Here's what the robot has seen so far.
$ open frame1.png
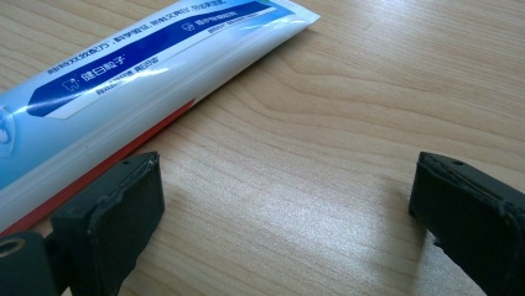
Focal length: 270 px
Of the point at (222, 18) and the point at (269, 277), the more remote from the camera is the point at (222, 18).
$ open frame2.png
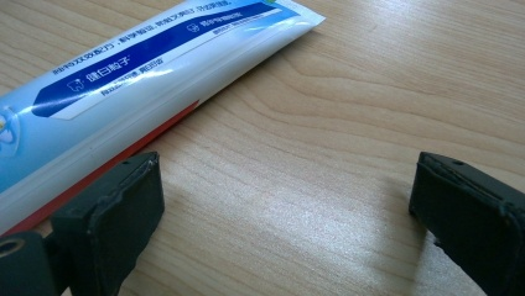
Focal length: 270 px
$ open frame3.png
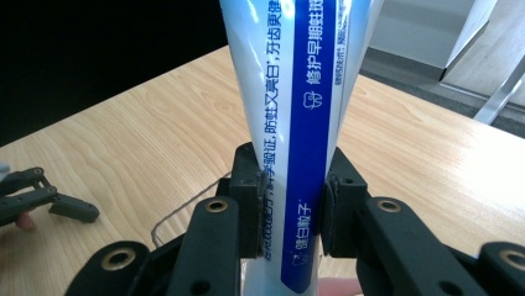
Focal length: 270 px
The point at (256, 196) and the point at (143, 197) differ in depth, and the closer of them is the point at (256, 196).
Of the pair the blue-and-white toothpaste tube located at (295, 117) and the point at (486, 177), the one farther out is the point at (486, 177).
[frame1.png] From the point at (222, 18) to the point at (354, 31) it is 2.8 inches.
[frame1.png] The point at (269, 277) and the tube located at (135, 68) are 3.4 inches apart.
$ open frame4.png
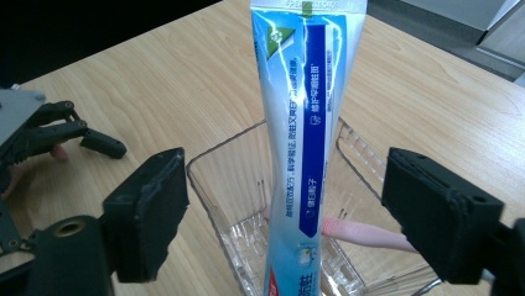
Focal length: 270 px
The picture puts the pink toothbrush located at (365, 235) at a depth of 5.7 inches.
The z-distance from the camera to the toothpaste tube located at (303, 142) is 5.2 inches.
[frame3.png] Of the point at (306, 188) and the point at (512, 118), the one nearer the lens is the point at (306, 188).
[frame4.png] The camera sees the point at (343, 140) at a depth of 6.2 inches.
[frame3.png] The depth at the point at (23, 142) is 14.8 inches.
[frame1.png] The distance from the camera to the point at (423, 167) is 3.1 inches.
